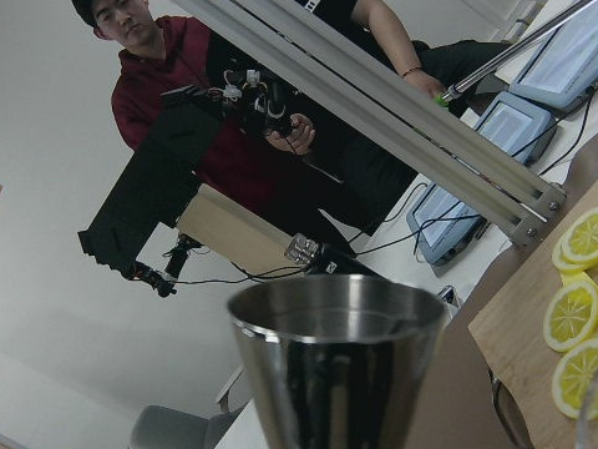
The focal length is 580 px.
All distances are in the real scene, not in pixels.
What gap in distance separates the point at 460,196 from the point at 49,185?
7.477ft

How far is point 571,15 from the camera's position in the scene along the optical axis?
36.34 inches

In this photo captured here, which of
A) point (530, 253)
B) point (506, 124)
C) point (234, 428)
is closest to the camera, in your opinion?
point (530, 253)

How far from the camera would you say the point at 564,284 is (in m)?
0.48

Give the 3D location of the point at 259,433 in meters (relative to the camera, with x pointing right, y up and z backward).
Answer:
(-0.086, -0.455, -1.278)

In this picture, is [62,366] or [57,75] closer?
[57,75]

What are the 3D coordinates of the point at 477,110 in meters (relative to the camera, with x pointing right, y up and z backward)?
(0.363, 0.232, -1.177)

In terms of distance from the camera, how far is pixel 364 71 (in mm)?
527

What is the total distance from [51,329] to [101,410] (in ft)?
1.53

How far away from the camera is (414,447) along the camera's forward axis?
0.57m

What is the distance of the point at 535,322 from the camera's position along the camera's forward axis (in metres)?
0.49

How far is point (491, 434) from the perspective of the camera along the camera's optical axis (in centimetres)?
48.9

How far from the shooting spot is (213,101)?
1.17 meters

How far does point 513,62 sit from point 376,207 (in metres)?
0.45

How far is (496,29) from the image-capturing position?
7.786 feet

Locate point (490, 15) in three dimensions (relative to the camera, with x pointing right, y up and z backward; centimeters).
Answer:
(78.2, 85.4, -235.8)

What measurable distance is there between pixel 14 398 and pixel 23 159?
1.15 metres

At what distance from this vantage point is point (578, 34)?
0.91 meters

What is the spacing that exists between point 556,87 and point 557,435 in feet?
2.09

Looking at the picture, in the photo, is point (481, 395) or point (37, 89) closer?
point (481, 395)

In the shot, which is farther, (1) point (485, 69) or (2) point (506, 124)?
(1) point (485, 69)

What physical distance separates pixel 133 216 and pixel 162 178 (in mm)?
104

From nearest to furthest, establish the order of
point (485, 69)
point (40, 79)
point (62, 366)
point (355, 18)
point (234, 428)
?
point (485, 69), point (234, 428), point (355, 18), point (40, 79), point (62, 366)
